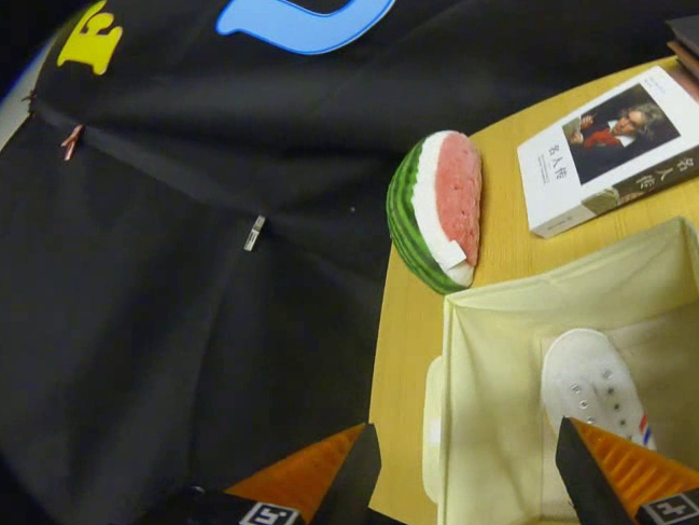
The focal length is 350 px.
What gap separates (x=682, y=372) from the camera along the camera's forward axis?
0.201m

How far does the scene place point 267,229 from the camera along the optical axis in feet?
3.544

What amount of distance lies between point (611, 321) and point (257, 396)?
0.873 metres

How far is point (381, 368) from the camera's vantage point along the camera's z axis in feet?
2.125

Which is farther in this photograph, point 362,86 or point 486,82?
point 362,86

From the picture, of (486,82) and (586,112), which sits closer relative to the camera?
(586,112)

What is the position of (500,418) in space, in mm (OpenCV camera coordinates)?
(129, 165, 271)

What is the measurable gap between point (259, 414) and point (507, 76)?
3.613 feet

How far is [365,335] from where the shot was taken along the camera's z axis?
1.089 meters

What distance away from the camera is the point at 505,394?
287mm

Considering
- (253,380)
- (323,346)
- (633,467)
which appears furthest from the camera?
(323,346)

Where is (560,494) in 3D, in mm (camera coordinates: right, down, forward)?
(199, 286, 247)

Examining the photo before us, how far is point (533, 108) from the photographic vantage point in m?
0.562

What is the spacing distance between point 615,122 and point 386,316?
1.846 feet

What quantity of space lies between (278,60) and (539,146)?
600 mm

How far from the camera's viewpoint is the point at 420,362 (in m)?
0.556

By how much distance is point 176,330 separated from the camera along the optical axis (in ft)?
2.806

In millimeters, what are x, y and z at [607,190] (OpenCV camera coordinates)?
(272, -100, 303)

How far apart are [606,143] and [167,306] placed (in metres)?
1.009

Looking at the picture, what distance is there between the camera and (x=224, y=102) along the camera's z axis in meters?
0.768

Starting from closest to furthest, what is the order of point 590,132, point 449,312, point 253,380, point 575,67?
point 449,312, point 590,132, point 575,67, point 253,380

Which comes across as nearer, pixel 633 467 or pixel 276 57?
pixel 633 467

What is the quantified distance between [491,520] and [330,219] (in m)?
0.960
